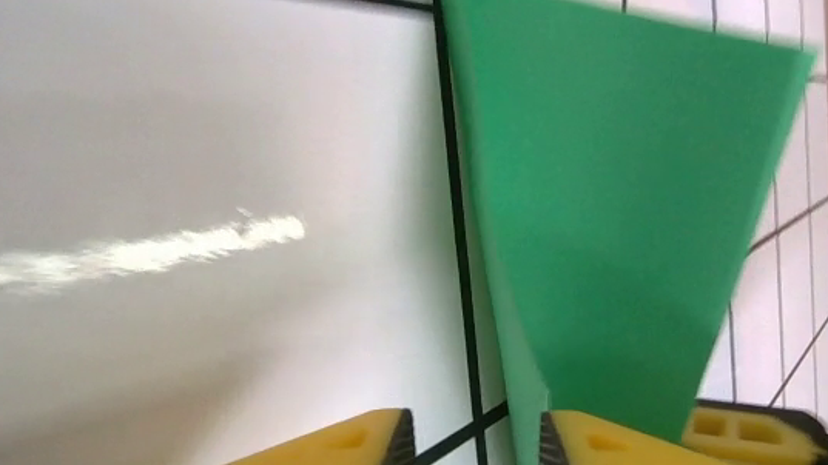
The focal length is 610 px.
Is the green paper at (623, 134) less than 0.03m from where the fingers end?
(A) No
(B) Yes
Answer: (A) No
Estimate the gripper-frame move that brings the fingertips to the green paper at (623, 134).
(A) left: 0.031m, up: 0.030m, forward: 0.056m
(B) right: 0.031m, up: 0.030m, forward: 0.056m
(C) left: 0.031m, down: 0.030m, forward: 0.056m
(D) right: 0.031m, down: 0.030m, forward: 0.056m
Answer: (B) right: 0.031m, up: 0.030m, forward: 0.056m
